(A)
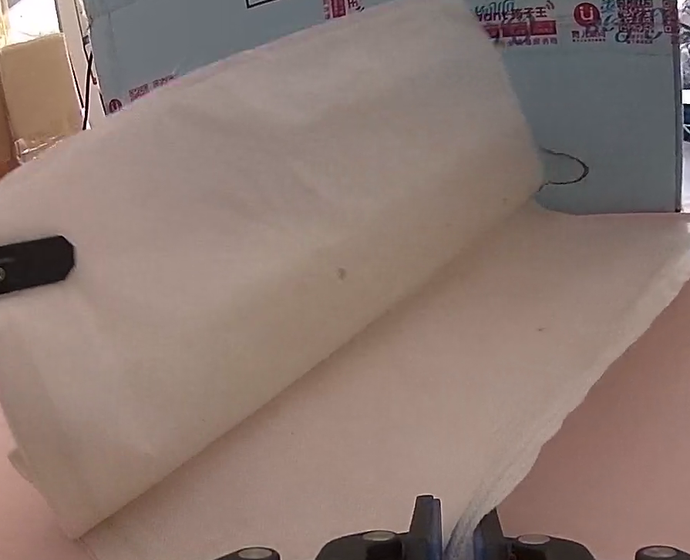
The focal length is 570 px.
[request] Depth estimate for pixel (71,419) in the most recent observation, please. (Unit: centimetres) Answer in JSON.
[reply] {"estimate_cm": 18.0}
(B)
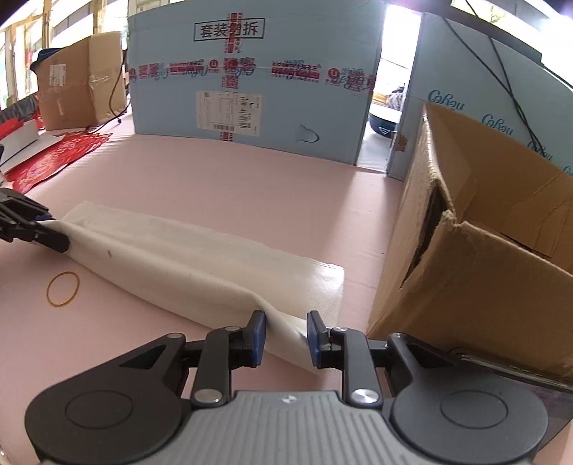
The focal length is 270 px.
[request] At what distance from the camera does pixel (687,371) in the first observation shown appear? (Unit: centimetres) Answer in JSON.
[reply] {"estimate_cm": 20.6}
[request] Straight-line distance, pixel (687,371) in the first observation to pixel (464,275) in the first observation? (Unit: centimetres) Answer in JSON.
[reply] {"estimate_cm": 13.9}
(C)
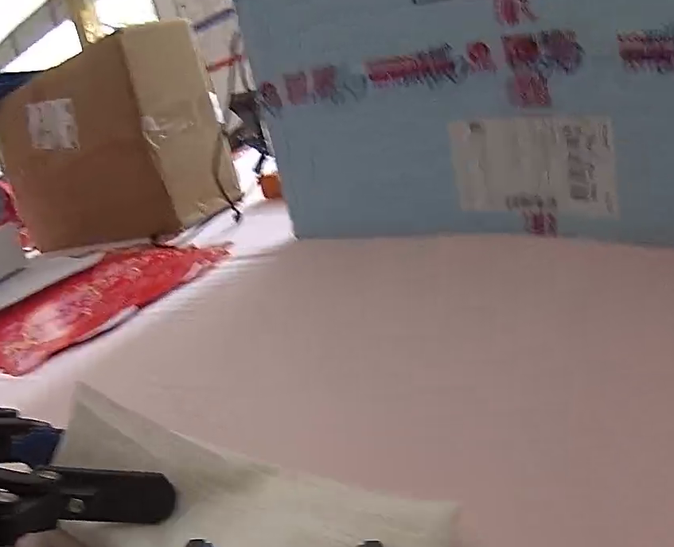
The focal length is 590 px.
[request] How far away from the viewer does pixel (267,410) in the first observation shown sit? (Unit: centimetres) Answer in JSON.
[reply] {"estimate_cm": 22.9}
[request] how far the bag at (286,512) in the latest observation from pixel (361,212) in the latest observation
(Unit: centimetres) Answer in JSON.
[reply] {"estimate_cm": 36.6}
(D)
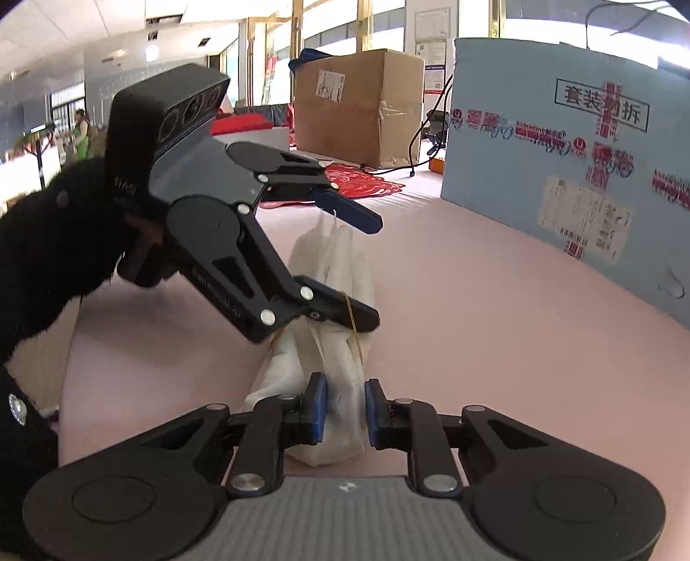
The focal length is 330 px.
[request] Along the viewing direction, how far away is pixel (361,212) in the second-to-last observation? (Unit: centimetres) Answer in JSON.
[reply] {"estimate_cm": 52.1}
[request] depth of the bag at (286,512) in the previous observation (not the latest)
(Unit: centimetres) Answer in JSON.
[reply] {"estimate_cm": 18.2}
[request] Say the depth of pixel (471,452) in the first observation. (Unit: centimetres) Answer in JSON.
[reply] {"estimate_cm": 18.5}
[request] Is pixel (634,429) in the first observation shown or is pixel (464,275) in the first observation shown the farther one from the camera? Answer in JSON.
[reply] {"estimate": "pixel (464,275) in the first observation shown"}
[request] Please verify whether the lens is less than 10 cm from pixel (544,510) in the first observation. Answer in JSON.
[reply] {"estimate": false}
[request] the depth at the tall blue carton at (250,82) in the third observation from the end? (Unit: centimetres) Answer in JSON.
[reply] {"estimate_cm": 35.7}
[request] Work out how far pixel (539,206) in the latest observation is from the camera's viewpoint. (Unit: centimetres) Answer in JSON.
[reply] {"estimate_cm": 37.6}
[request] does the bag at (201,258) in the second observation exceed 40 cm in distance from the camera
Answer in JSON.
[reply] {"estimate": false}
